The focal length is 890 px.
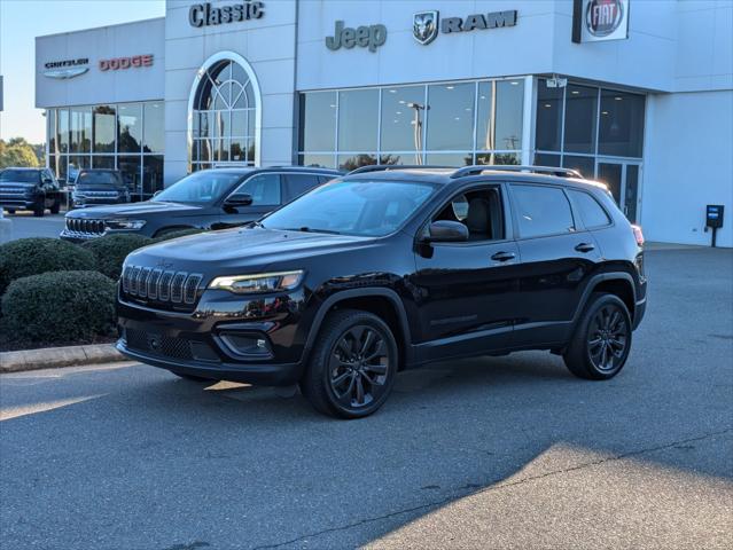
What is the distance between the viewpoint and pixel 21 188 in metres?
32.0

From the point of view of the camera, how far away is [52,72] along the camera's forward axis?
40.1 meters

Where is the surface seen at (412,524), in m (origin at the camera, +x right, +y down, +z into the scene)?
(0.23, 1.25, 4.47)

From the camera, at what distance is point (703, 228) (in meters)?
27.2

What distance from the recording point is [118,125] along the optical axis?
37.7 metres

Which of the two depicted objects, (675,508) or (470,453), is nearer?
(675,508)

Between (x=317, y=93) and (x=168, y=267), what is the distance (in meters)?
23.6

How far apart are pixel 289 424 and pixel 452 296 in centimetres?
157

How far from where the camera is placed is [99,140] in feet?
126

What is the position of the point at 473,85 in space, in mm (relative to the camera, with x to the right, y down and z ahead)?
(2974, -5293, 24797)

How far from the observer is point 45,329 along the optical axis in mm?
8320

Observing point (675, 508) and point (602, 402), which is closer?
point (675, 508)

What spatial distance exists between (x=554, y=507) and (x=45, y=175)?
32.1 metres

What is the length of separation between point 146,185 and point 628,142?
19.4 meters

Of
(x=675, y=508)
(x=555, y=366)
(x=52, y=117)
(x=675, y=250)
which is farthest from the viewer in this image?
(x=52, y=117)

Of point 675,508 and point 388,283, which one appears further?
point 388,283

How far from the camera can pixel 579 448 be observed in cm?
584

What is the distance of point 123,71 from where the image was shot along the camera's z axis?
36938 mm

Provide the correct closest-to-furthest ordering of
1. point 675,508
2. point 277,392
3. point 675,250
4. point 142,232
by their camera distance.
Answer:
point 675,508 < point 277,392 < point 142,232 < point 675,250

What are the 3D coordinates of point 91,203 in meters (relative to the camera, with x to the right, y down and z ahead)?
(-9.16, -2.39, 29.59)

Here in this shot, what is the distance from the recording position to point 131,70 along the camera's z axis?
3653 cm

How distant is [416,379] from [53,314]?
3.44 metres

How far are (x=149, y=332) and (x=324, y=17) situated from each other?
77.0 ft
